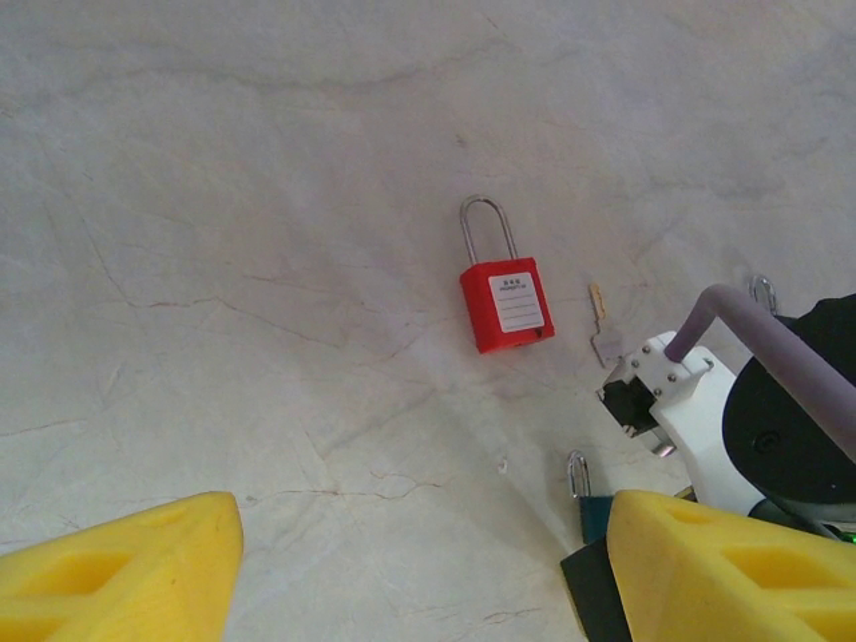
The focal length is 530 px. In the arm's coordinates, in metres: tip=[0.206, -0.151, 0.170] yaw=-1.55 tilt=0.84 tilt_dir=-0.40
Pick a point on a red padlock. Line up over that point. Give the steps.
Red padlock: pixel (506, 305)
Spot straight below the gripper: (275, 500)
Error right in the image ~ 0.107 m
Error up in the image ~ 0.094 m
Image right, in the arm's axes = (cos(yaw), sin(yaw)) = (cos(-1.55), sin(-1.55)) = (0.021, -1.000)
Image up, in the arm's axes = (-sin(yaw), cos(yaw)) = (1.000, 0.021)
Move = error right * image right + error up * image up = 0.107 * (0.021, -1.000) + 0.094 * (1.000, 0.021) = (0.096, -0.105) m
Goal = tip + move = (0.206, -0.151) + (0.096, -0.105) = (0.302, -0.256) m
Length of the move = sqrt(0.096**2 + (-0.105)**2) = 0.142 m
Lined up before moving (within 0.02 m)? 0.142 >= 0.02, so no
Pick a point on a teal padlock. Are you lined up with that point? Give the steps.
Teal padlock: pixel (591, 508)
Spot straight below the gripper: (275, 500)
Error right in the image ~ 0.162 m
Error up in the image ~ -0.007 m
Image right, in the arm's axes = (cos(yaw), sin(yaw)) = (cos(-1.55), sin(-1.55)) = (0.021, -1.000)
Image up, in the arm's axes = (-sin(yaw), cos(yaw)) = (1.000, 0.021)
Move = error right * image right + error up * image up = 0.162 * (0.021, -1.000) + (-0.007) * (1.000, 0.021) = (-0.004, -0.162) m
Goal = tip + move = (0.206, -0.151) + (-0.004, -0.162) = (0.202, -0.313) m
Length of the move = sqrt((-0.004)**2 + (-0.162)**2) = 0.162 m
Lined up (within 0.02 m)? 0.162 >= 0.02, so no
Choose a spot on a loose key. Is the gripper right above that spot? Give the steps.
Loose key: pixel (605, 335)
Spot straight below the gripper: (275, 500)
Error right in the image ~ 0.189 m
Error up in the image ~ 0.091 m
Image right, in the arm's axes = (cos(yaw), sin(yaw)) = (cos(-1.55), sin(-1.55)) = (0.021, -1.000)
Image up, in the arm's axes = (-sin(yaw), cos(yaw)) = (1.000, 0.021)
Move = error right * image right + error up * image up = 0.189 * (0.021, -1.000) + 0.091 * (1.000, 0.021) = (0.095, -0.187) m
Goal = tip + move = (0.206, -0.151) + (0.095, -0.187) = (0.301, -0.338) m
Length of the move = sqrt(0.095**2 + (-0.187)**2) = 0.210 m
Lined up (within 0.02 m)? 0.210 >= 0.02, so no
